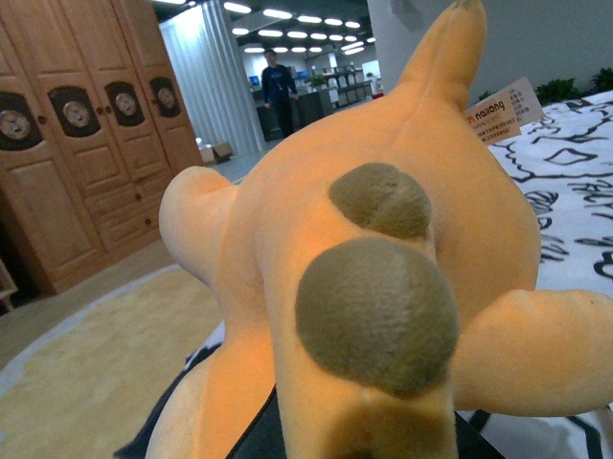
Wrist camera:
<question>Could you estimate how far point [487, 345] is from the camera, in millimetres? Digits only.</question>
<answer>106</answer>
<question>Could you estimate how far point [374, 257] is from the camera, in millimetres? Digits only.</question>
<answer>64</answer>
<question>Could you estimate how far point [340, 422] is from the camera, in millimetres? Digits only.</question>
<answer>60</answer>
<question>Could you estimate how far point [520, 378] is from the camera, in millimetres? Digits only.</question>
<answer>103</answer>
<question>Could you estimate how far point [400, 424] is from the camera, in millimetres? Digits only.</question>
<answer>59</answer>
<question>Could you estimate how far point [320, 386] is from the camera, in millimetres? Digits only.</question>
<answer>63</answer>
